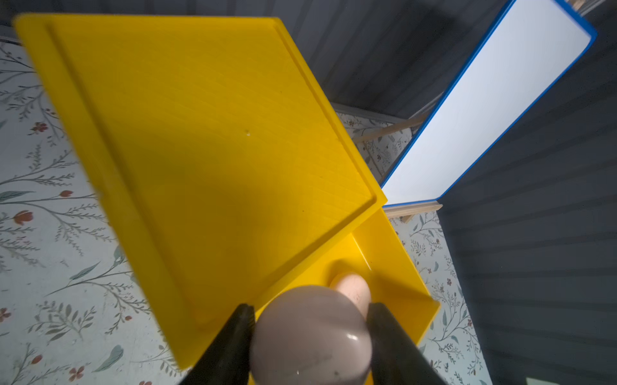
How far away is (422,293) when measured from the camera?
217 mm

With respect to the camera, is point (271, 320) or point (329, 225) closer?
point (271, 320)

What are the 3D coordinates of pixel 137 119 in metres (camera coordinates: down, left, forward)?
(-0.041, 0.101, 0.128)

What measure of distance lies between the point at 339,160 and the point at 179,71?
13.7cm

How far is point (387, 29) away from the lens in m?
0.417

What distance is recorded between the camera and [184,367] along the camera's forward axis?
105 millimetres

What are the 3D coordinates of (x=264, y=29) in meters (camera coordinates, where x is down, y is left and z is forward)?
(-0.146, 0.041, 0.205)

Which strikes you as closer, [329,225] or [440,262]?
[329,225]

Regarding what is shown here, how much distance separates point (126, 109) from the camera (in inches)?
5.01

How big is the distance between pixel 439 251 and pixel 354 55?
18.98 inches

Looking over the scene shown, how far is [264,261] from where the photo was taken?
0.440 feet

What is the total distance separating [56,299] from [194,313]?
26.3cm

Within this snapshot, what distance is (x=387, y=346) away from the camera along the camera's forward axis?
7.1cm

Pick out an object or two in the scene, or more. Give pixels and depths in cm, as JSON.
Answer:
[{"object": "open drawer", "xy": [400, 257], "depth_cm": 21.9}, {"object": "pinkish case", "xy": [310, 343], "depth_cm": 7.1}]

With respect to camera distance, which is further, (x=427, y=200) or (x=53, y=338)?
(x=427, y=200)

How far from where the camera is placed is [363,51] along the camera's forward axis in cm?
45.4

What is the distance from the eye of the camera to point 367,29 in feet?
1.354

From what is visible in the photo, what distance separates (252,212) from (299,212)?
0.035m
